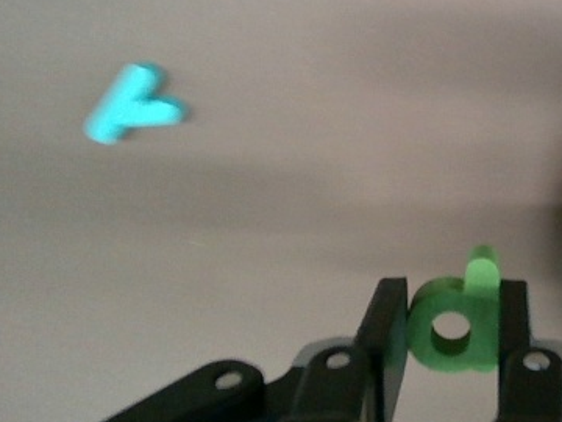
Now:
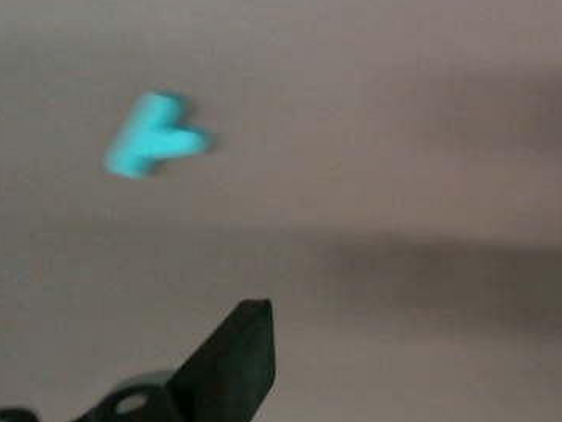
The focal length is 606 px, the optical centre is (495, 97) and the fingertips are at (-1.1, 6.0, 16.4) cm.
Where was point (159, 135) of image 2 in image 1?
[138, 105]
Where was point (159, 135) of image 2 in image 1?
[138, 105]
